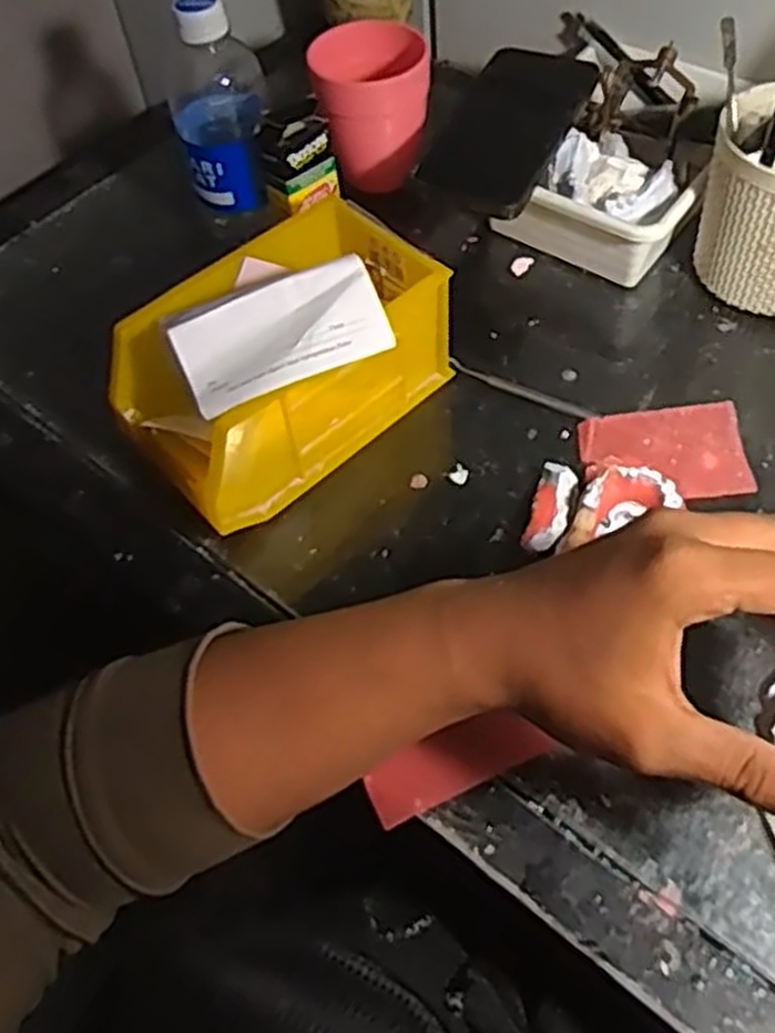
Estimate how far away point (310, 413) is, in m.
0.435
